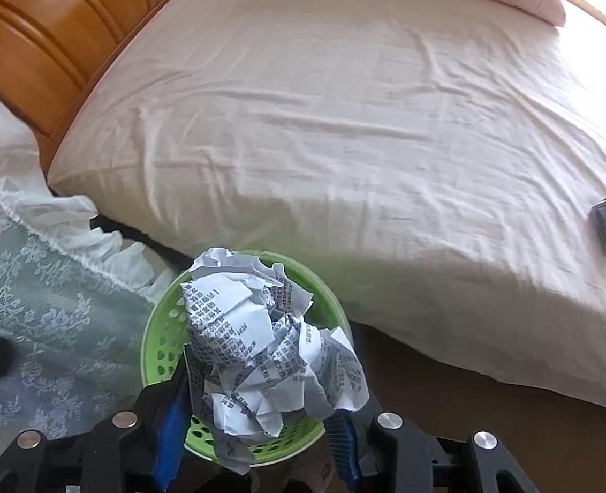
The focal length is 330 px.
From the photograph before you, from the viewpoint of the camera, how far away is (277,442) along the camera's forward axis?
0.371 metres

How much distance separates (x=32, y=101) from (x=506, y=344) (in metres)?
1.058

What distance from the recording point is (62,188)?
1.913 ft

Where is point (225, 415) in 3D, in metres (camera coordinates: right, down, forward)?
(-0.020, 0.045, 0.079)

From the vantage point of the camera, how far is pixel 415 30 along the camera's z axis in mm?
590

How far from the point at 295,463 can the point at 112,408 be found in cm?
54.4

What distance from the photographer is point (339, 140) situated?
49.4 centimetres

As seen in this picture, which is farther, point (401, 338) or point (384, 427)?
point (401, 338)

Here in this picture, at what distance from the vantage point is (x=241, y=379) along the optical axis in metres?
0.082

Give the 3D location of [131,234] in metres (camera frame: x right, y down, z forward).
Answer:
(-0.316, -0.027, 0.557)

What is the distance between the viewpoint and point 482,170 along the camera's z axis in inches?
17.69

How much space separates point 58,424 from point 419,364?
0.823 metres

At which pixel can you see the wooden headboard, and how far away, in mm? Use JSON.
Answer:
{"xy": [42, 30], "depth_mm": 464}

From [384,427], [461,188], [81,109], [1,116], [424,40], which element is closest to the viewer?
[384,427]

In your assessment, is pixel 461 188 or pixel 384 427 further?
pixel 461 188

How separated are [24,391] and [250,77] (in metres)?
0.644

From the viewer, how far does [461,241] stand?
0.401 m

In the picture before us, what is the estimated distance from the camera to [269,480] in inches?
29.39

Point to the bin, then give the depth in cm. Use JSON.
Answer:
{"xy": [165, 346], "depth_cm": 41.9}
